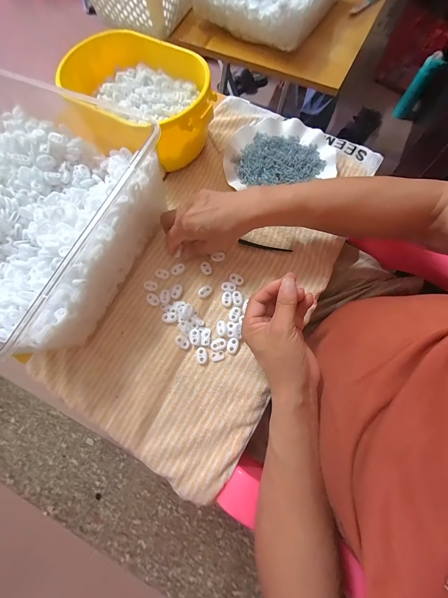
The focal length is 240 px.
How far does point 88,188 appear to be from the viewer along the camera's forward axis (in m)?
0.35

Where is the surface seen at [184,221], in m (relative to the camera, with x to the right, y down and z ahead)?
(-0.050, -0.098, 0.301)

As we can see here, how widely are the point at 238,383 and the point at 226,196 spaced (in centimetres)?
24.8

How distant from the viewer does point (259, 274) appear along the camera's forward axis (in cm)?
36.9

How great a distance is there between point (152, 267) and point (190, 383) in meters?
0.18

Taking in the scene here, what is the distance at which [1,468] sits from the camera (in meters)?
0.76

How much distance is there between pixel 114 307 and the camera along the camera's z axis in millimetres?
361

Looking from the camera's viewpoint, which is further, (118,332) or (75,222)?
(118,332)

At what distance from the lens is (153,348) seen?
34.1 cm

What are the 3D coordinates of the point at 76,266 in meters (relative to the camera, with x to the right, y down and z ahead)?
(-0.168, -0.037, 0.272)

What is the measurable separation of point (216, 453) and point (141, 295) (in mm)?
239

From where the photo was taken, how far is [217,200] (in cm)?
30.6

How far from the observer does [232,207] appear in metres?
0.30

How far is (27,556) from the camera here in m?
0.70

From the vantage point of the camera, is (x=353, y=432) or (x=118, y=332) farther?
(x=118, y=332)

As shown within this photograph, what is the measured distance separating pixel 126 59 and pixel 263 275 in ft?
1.42

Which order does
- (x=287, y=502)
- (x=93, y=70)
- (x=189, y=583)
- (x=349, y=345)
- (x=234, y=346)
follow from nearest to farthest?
(x=287, y=502), (x=349, y=345), (x=234, y=346), (x=93, y=70), (x=189, y=583)

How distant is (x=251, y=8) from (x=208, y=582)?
136.6 cm

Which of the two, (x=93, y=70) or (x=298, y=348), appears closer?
(x=298, y=348)

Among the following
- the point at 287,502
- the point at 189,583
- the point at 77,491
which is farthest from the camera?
the point at 77,491

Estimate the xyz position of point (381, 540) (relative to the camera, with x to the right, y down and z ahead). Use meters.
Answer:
(0.117, 0.180, 0.177)

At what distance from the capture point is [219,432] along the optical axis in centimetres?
30.5

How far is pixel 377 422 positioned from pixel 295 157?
40.5cm
